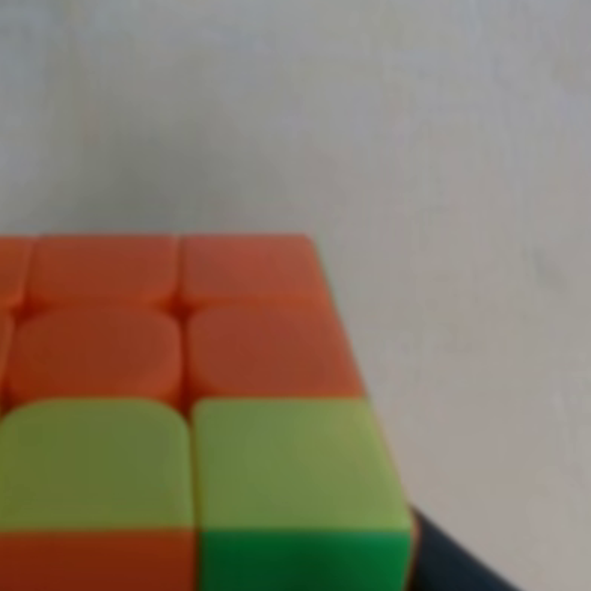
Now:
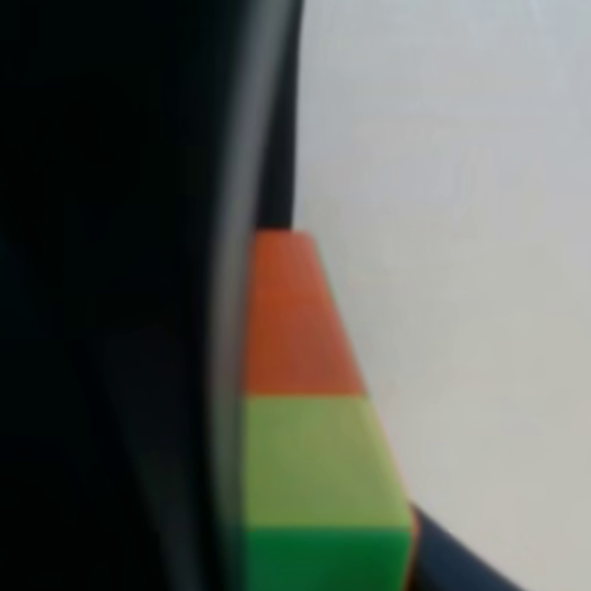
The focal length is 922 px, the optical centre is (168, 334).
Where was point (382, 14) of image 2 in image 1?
out of view
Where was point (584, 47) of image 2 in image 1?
out of view
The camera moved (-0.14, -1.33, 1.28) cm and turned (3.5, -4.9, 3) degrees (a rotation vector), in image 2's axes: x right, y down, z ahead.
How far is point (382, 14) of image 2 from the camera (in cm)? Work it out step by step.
Same point in image 1: out of view, so can't triangulate
Depth by eye ≈ 53.1 cm
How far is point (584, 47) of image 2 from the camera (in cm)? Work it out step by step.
Same point in image 1: out of view, so can't triangulate
Depth by eye ≈ 53.9 cm
